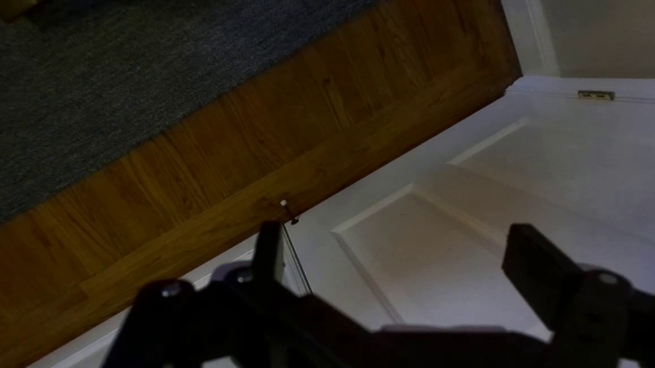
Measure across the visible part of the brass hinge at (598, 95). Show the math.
True size ~ 8.8 cm
Edges: (577, 94), (614, 96)
Size in pixels = sqrt((614 - 577)**2 + (96 - 94)**2) = 37 px
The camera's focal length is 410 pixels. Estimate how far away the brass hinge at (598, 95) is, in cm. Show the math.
Depth = focal length * true size / size in pixels = 410 * 8.8 / 37 = 97.5 cm
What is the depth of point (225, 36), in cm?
109.2
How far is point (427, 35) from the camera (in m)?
1.235
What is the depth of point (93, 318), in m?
1.241
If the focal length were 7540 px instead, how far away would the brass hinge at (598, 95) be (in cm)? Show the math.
Depth = focal length * true size / size in pixels = 7540 * 8.8 / 37 = 1793.3 cm
